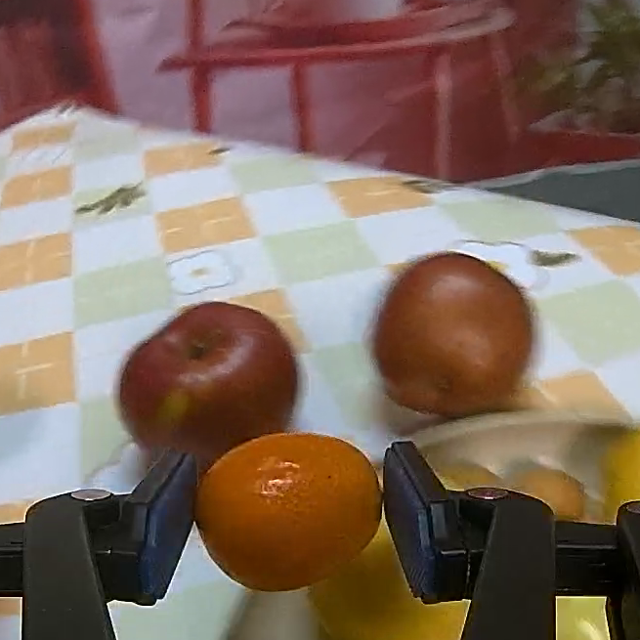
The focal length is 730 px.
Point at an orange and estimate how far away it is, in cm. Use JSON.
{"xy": [287, 505], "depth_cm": 12.8}
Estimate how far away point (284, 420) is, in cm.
25.7
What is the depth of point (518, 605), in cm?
6.9
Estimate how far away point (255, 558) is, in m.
0.13
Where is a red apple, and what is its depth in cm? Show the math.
Position in the image: (217, 382)
Opposite edges: (125, 424), (289, 342)
Size in the image = √((289 − 125)² + (424 − 342)²) = 183 px
Actual size ≈ 6.5 cm
Distance = focal length × actual size ÷ size in the image = 730 × 6.5 ÷ 183 = 25.9 cm
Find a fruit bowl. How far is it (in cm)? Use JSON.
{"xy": [277, 624], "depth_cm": 20.3}
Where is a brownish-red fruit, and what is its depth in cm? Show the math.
Position in the image: (456, 324)
Opposite edges: (434, 413), (473, 258)
Size in the image = √((473 − 434)² + (413 − 258)²) = 160 px
Actual size ≈ 6.0 cm
Distance = focal length × actual size ÷ size in the image = 730 × 6.0 ÷ 160 = 27.4 cm
